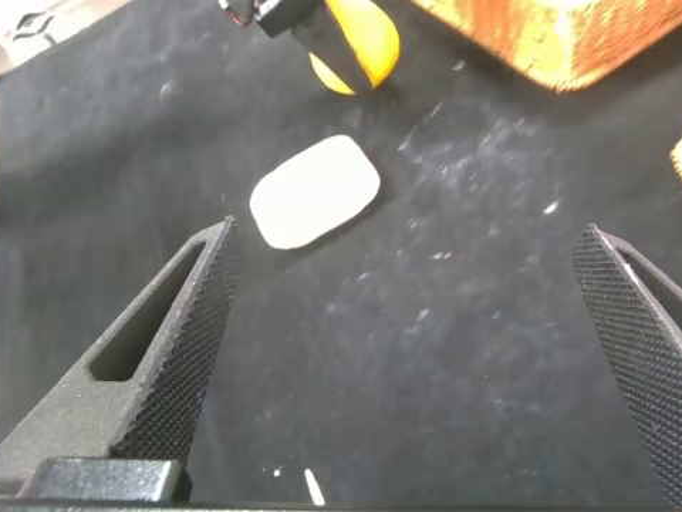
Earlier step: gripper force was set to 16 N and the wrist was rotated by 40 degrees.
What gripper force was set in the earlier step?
The gripper force was set to 16 N.

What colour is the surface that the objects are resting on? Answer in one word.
Black

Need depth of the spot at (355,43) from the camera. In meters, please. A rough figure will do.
0.33 meters.

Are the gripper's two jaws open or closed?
The gripper's jaws are open.

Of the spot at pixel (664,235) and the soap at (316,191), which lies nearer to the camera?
The spot at pixel (664,235).

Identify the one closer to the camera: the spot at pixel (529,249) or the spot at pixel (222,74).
The spot at pixel (529,249).

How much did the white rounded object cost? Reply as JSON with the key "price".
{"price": "can't tell from the photo"}

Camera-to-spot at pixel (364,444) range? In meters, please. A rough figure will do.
0.24 meters.

